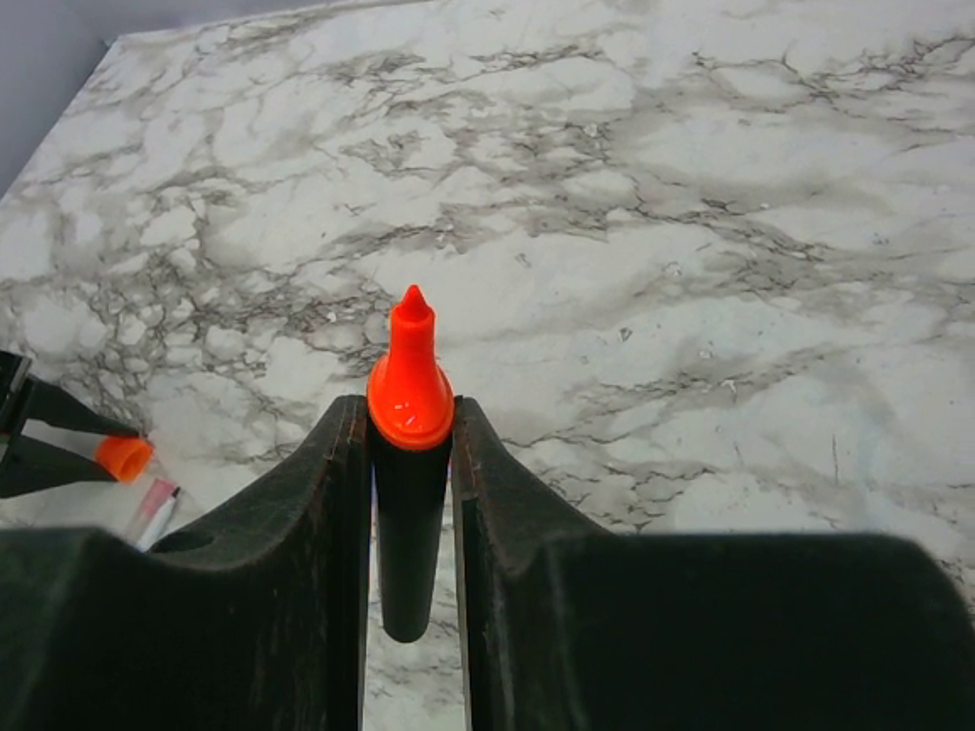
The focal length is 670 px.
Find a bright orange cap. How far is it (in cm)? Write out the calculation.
Location: (411, 404)
Endpoints: (391, 316), (421, 450)
Span in pixels = √((421 - 391)² + (450 - 316)²) = 137 px
True span ≈ 2.5 cm
Depth = focal length · true span / span in pixels = 670 · 2.5 / 137 = 12.2 cm
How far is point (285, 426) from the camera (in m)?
0.40
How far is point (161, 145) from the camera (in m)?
0.61
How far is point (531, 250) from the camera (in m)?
0.40
